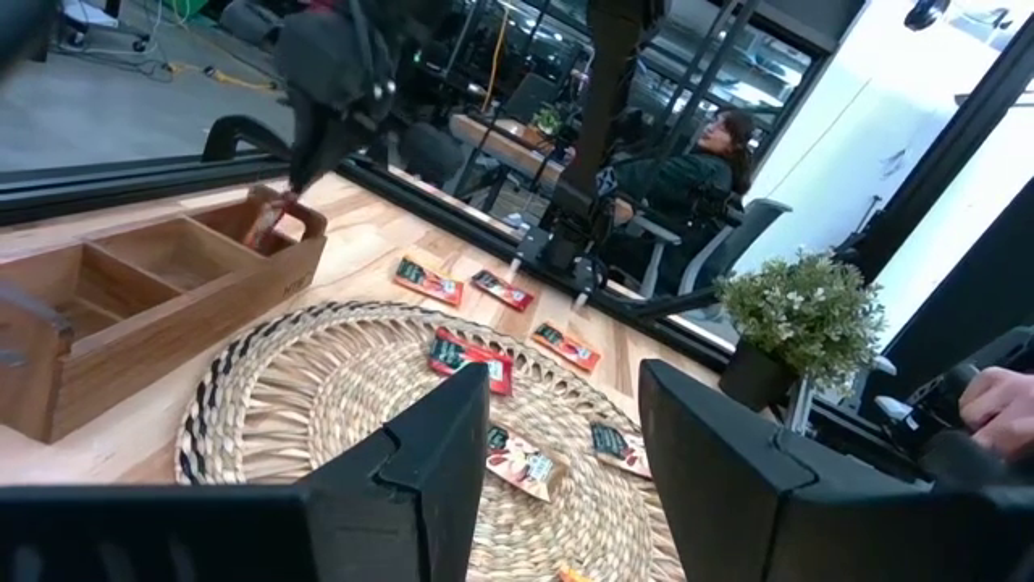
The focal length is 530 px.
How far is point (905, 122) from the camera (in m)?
3.436
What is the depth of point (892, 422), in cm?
73.8
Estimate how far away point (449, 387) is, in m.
0.092
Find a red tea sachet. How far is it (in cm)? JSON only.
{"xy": [417, 277], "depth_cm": 57.3}
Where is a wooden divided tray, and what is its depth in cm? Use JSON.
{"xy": [126, 299], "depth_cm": 31.8}
